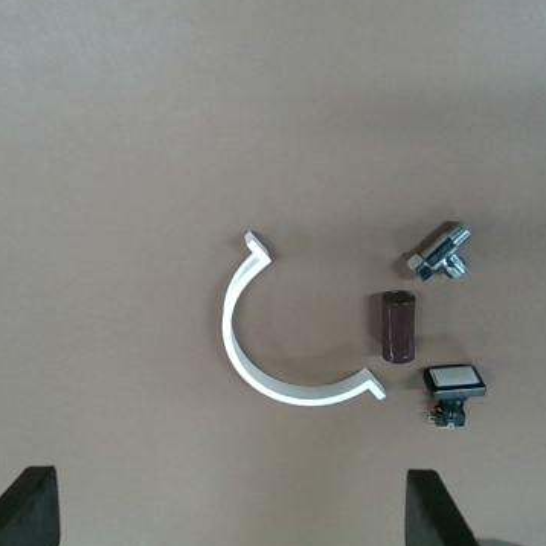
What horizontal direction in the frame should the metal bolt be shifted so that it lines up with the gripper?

Left

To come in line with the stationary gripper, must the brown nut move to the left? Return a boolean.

True

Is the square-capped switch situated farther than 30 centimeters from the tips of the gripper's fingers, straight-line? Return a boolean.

True

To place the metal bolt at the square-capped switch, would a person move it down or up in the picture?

Down

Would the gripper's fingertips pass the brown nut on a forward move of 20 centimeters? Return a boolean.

False

